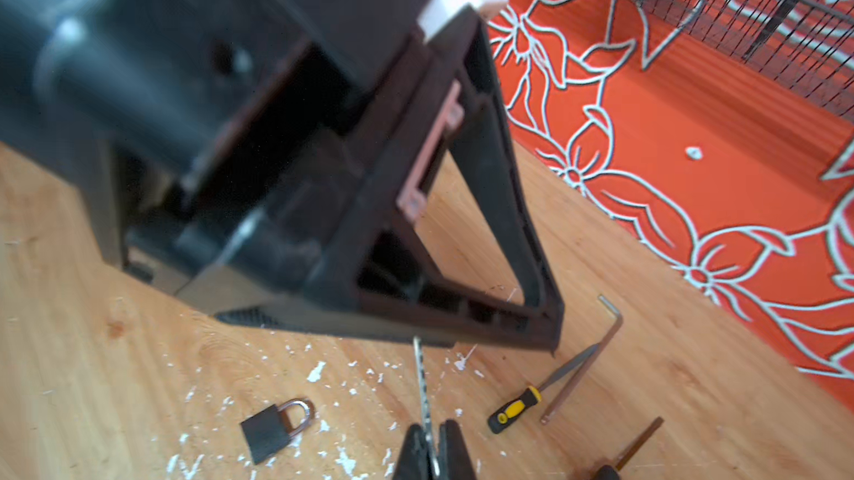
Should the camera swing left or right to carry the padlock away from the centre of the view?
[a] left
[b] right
[b] right
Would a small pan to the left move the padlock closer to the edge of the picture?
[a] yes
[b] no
[b] no
